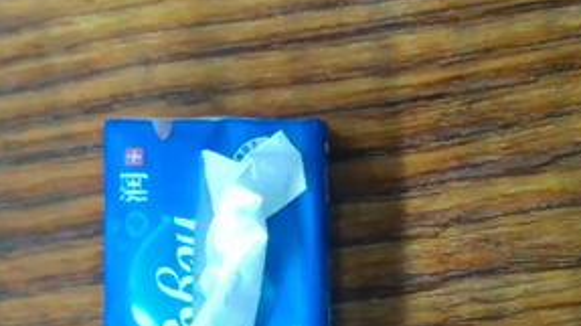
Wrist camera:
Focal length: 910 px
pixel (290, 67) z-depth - 43.5 centimeters
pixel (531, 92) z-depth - 41.6 centimeters
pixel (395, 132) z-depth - 42.4 centimeters
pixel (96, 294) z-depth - 44.3 centimeters
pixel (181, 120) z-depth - 39.6 centimeters
